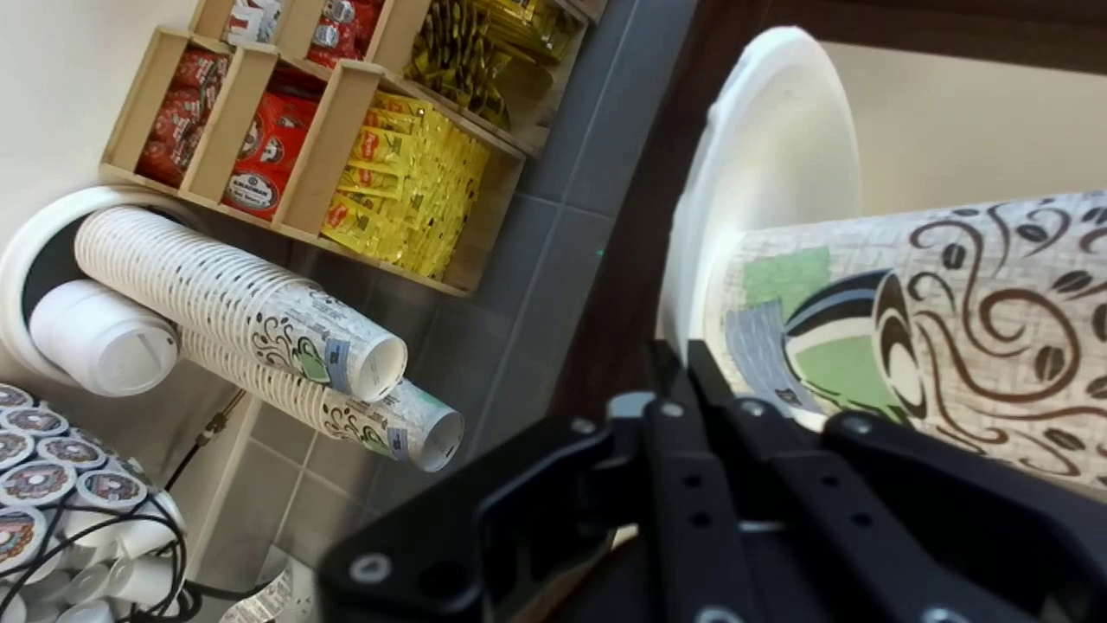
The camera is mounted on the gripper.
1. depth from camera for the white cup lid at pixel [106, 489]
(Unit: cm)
51.5
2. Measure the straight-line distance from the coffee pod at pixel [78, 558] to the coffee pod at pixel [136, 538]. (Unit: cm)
8.1
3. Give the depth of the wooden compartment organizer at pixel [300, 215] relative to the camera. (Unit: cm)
55.3
